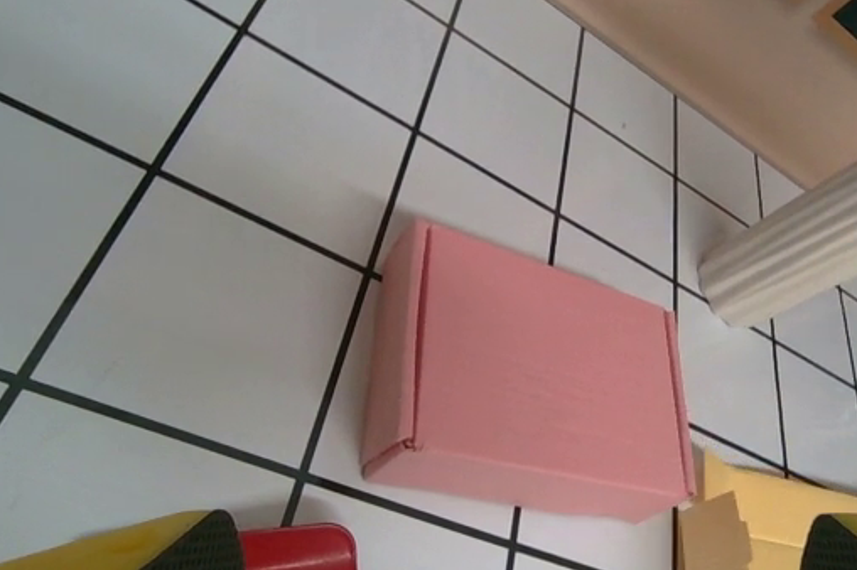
Q1. To centre the paper box seen at (771,565), which direction would be productive to pan, left or right?
A1. right

Q2. To centre the paper box seen at (771,565) by extending the frame, which side should I extend, left or right?
A2. right

